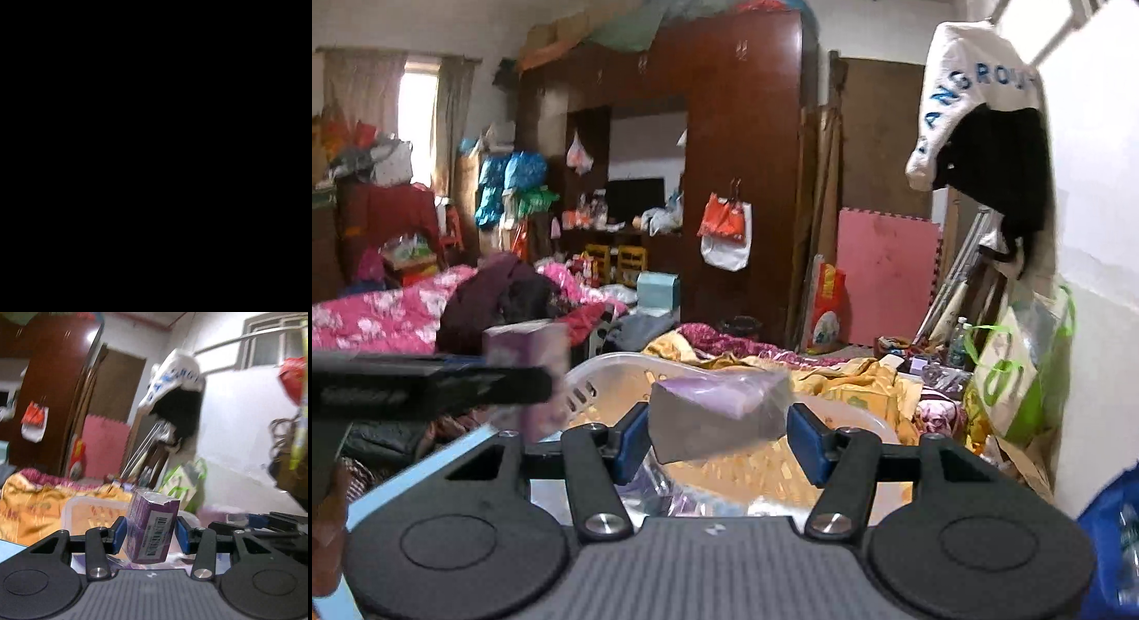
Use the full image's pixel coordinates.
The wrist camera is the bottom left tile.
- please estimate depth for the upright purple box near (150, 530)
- 0.14 meters
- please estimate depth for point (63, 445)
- 2.10 meters
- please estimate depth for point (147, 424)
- 2.59 meters
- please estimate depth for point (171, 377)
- 1.11 meters
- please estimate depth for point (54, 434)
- 1.97 meters
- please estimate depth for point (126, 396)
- 2.66 meters
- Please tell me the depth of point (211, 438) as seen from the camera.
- 1.17 meters
